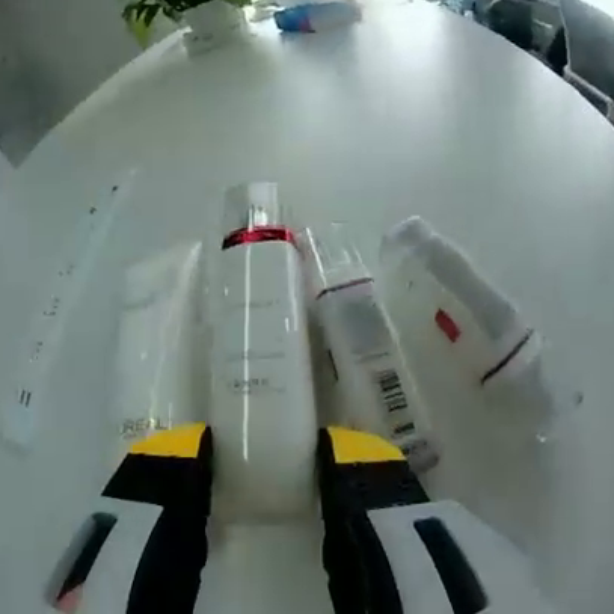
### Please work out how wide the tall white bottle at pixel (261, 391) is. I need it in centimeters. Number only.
3.4

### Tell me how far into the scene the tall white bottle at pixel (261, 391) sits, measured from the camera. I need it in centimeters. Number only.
10.1

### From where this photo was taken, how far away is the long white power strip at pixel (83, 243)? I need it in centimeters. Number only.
27.5

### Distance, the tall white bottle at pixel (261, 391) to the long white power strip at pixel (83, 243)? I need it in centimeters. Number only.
26.0

